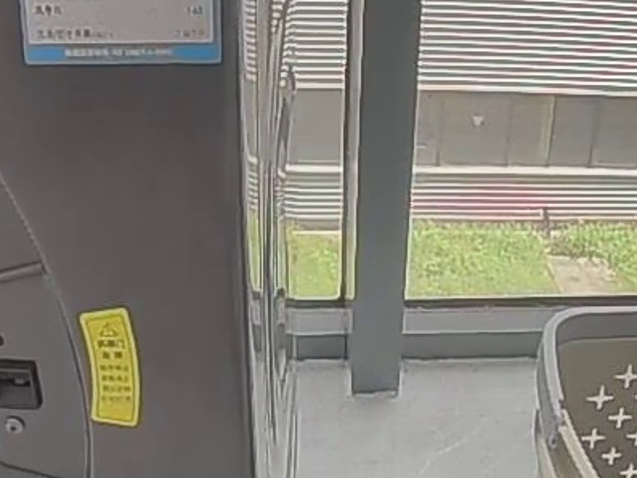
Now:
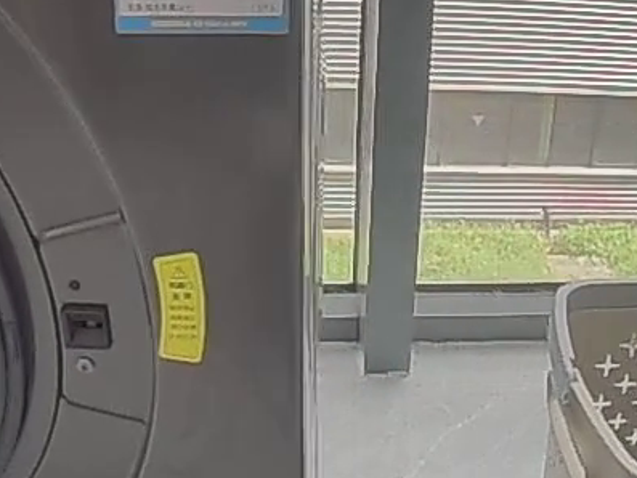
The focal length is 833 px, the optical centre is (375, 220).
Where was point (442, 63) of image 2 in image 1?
[434, 64]
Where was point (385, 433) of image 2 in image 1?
[372, 458]
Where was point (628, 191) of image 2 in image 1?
[625, 203]
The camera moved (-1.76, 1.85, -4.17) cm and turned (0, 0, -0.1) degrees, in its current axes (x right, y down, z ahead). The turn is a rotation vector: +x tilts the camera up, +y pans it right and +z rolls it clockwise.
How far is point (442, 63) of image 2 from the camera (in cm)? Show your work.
Match in image 1: (434, 64)
Lens distortion: small
With the camera's turn undone = (434, 64) rotated by (0, 0, 0.1) degrees = (434, 64)
Shift in x = 434 − 442 = -8 px, too small to triangulate
Depth by eye ≈ 112.1 cm
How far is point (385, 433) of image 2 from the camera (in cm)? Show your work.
Match in image 1: (372, 458)
Lens distortion: small
With the camera's turn undone = (372, 458) rotated by (0, 0, 0.1) degrees = (372, 458)
Shift in y = 458 − 433 = 25 px
Pixels from centre = 458 − 220 = 238 px
Depth = (focal length × move down − pixels from centre × move ahead) ÷ shift = (833 × 1.85 − 238 × (-4.17)) ÷ 25 = (1541.05 − (-992.46)) ÷ 25 = 2533.51 ÷ 25 = 101.3 cm
